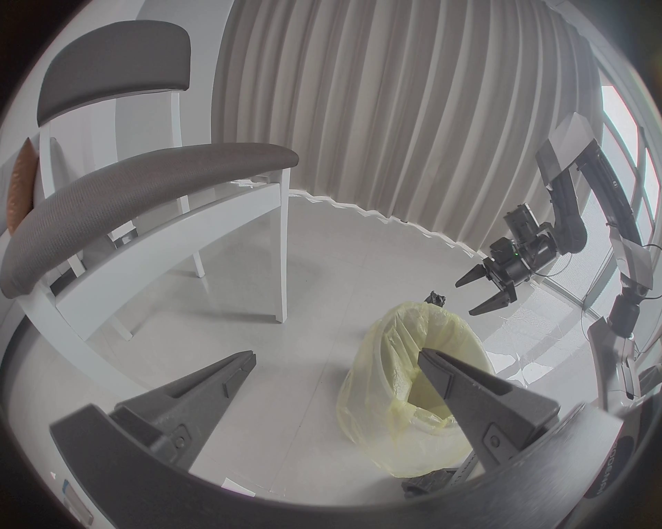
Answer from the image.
<question>does the camera sit more than 0.94 m from the point at (339, 208)</question>
<answer>Yep.</answer>
<question>At what distance from the camera does the point at (248, 197) appear?</question>
<answer>0.208 m.</answer>
<question>When you look at this photo, can you tell me which of the two, the point at (388, 351) or the point at (300, 413), is positioned farther away from the camera that took it?</question>
<answer>The point at (300, 413).</answer>
<question>Which has the lower depth value, the point at (462, 291) or the point at (279, 221)?</question>
<answer>The point at (279, 221).</answer>
<question>distance from camera to the point at (383, 188)?</question>
<answer>1.247 m.</answer>
